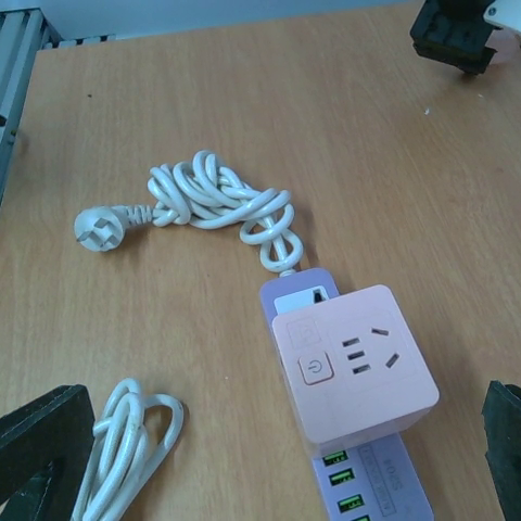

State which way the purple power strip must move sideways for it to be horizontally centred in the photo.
Left.
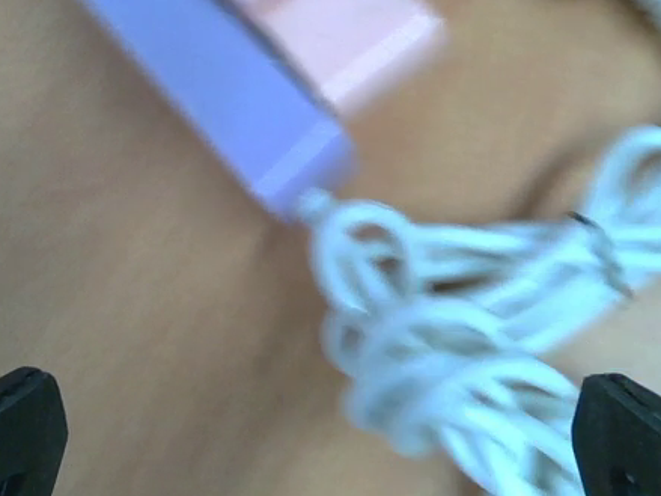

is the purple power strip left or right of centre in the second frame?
Left.
